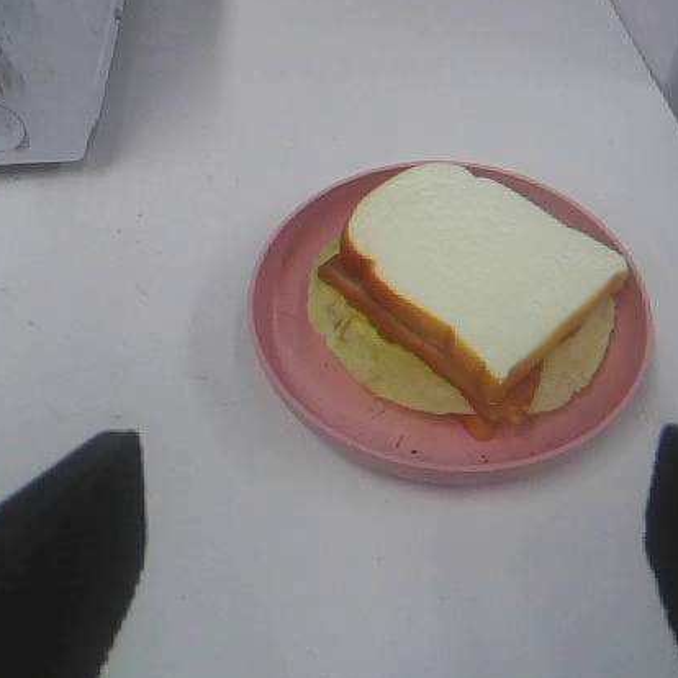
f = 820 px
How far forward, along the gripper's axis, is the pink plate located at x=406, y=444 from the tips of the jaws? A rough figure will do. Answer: 24 centimeters.
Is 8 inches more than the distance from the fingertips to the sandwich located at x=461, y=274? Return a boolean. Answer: False
